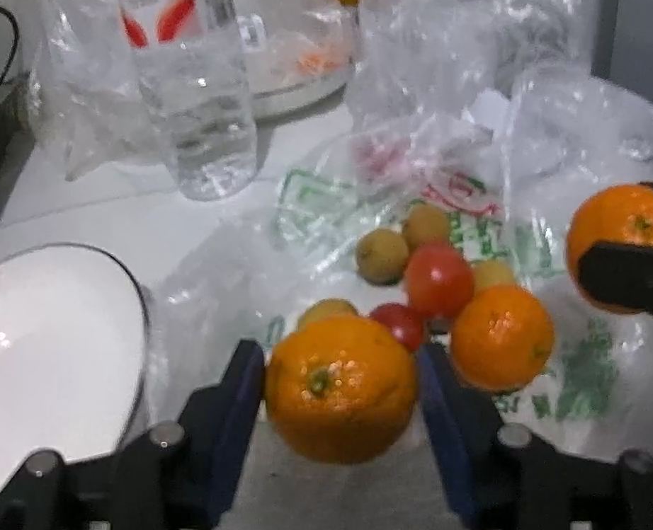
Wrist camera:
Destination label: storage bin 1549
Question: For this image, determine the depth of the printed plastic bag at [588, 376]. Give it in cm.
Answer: 15.5 centimetres

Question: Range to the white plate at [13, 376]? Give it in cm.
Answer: 17.6 centimetres

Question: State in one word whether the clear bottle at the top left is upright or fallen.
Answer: Upright

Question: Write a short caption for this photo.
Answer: A gripper holds an orange fruit above a plastic bag with more fruit on it.

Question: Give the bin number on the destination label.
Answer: Bin 1549

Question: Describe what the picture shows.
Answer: A two-fingered gripper is grasping an orange citrus fruit near other small round produce, clear plastic bags, a bottle and a white dish on a pale surface.

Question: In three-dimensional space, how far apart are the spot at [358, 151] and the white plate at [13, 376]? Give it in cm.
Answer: 22.3 centimetres

